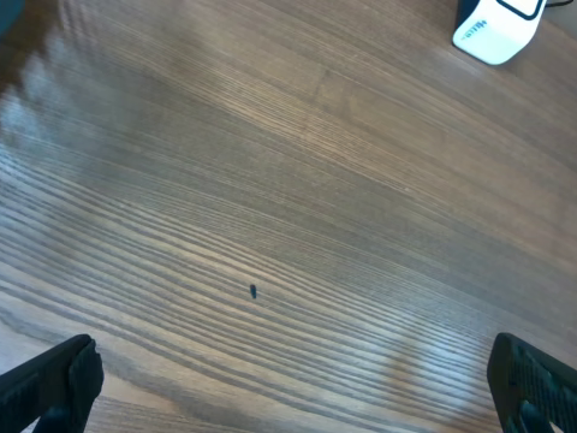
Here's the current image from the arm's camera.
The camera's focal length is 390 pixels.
(1) How far away from the viewer does the spot at 130,270 sit (cm)? Round it.
Solution: 33 cm.
(2) What's the camera depth reading for the spot at 445,319 (cm)? Round it.
Solution: 42 cm.
(3) What's the camera's distance to the spot at 118,256 (cm)? Round it.
Solution: 33 cm.
(4) Give me the range from the camera to the spot at 314,194. In cm, please. Round it.
Solution: 40 cm.
(5) What distance is the spot at 427,279 from the camera at (cm)? Round it.
Solution: 42 cm.
